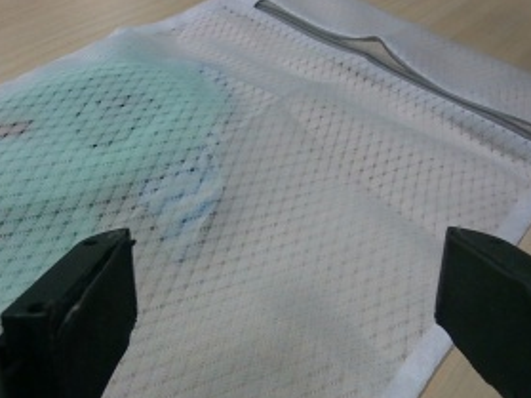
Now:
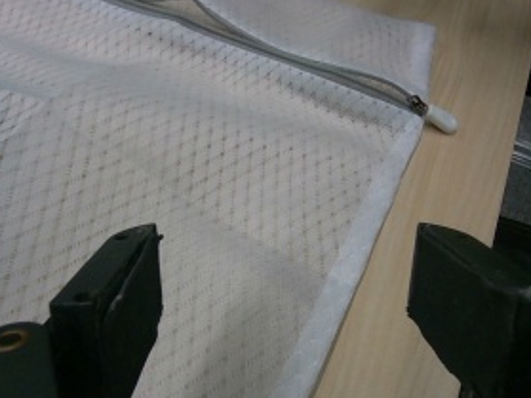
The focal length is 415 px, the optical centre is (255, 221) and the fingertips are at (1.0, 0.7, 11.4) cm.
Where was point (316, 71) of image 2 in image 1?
[476, 110]
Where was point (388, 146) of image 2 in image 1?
out of view
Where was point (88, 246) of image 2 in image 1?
[295, 201]
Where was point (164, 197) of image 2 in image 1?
[351, 180]
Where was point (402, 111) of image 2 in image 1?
out of view
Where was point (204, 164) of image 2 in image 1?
[384, 163]
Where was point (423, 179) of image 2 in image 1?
out of view
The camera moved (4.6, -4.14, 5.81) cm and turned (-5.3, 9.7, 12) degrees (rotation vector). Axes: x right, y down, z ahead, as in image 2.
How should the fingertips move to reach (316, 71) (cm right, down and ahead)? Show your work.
Same point in image 1: (476, 110)
Lens distortion: small
Without the rotation = (476, 110) rotated by (5.3, -9.7, -12) degrees = (369, 41)
Parallax in x = 369 - 316 = 53 px
Pixels from centre = 369 - 255 = 114 px
Depth = (focal length · move right - pixels from centre · move ahead) / parallax = (415 · 4.6 - 114 · 5.81) / 53 = (1909 - 662.34) / 53 = 1246.66 / 53 = 23.5 cm
Right of the camera = (x - centre x) · depth / focal length = (316 - 255) · 23.5 / 415 = 3.5 cm
Down from the camera = (y - centre y) · depth / focal length = (71 - 221) · 23.5 / 415 = -8.5 cm
From the fingertips = (right, down, depth) - fingertips = (3.5, -8.5, 23.5) - (1.0, 0.7, 11.4) = (2.5, -9.2, 12.1) cm
Is that point where the fingertips would close? no
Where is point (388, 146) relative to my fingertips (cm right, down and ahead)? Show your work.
Same point in image 1: out of view, so can't triangulate
Depth ≈ 20.9 cm
Right of the camera = (x - centre x) · depth / focal length = (388 - 255) · 20.9 / 415 = 6.7 cm
Down from the camera = (y - centre y) · depth / focal length = (146 - 221) · 20.9 / 415 = -3.8 cm
From the fingertips = (right, down, depth) - fingertips = (6.7, -3.8, 20.9) - (1.0, 0.7, 11.4) = (5.7, -4.5, 9.5) cm
Is that point where the fingertips would close? no
